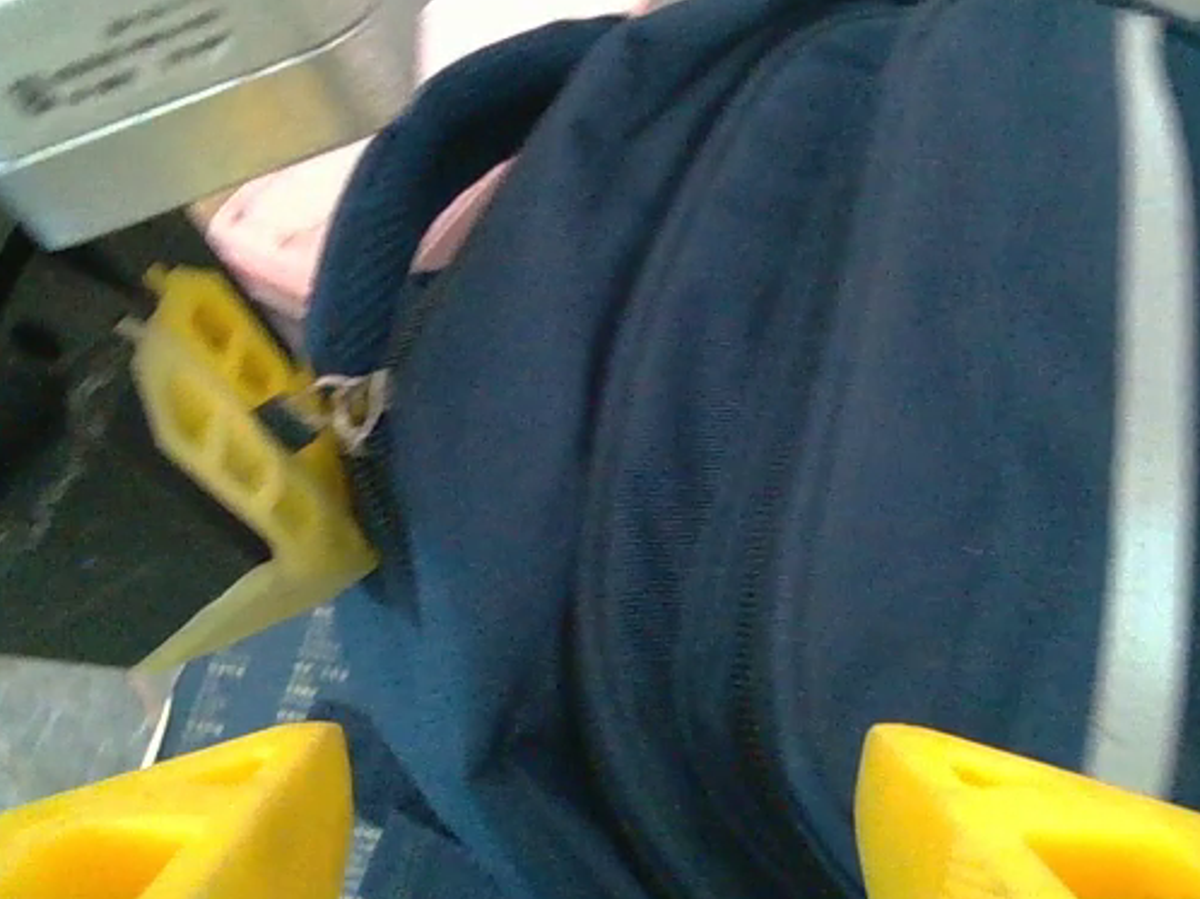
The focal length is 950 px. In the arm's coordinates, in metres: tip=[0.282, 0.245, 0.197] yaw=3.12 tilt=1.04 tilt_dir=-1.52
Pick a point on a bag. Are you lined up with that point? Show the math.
Bag: at (887, 353)
Where the gripper would land, going straight down: (662, 875)
Gap right in the picture ≈ 0.048 m
Gap up in the picture ≈ 0.089 m
Picture right, in the arm's axes = (cos(yaw), sin(yaw)) = (cos(3.12), sin(3.12)) = (-1.000, 0.022)
Picture up, in the arm's axes = (-sin(yaw), cos(yaw)) = (-0.022, -1.000)
Move = gap right × picture right + gap up × picture up = 0.048 × (-1.000, 0.022) + 0.089 × (-0.022, -1.000) = (-0.050, -0.088) m
New position = tip + move = (0.282, 0.245) + (-0.050, -0.088) = (0.232, 0.157) m
Distance to move = √((-0.050)² + (-0.088)²) = 0.101 m
Lined up (within 0.02 m)? 0.101 ≥ 0.02, so no
